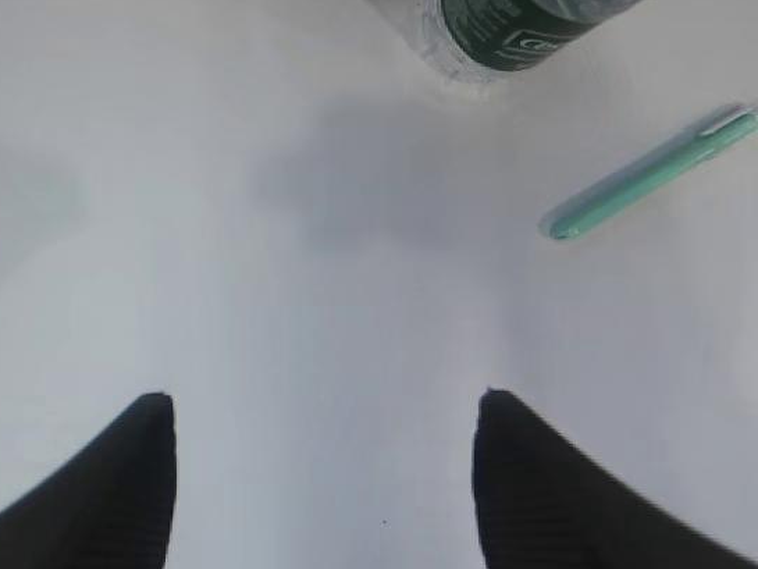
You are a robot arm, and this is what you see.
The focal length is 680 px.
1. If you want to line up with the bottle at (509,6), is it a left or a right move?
I'm going with right.
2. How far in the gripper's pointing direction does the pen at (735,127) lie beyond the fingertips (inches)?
Estimated 9.3 in.
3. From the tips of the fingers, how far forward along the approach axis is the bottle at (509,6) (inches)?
Still 6.5 in.
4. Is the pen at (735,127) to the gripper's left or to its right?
Right, no doubt.
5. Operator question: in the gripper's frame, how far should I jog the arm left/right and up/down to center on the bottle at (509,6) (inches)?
Move 2.7 in to the right and 2.7 in up.
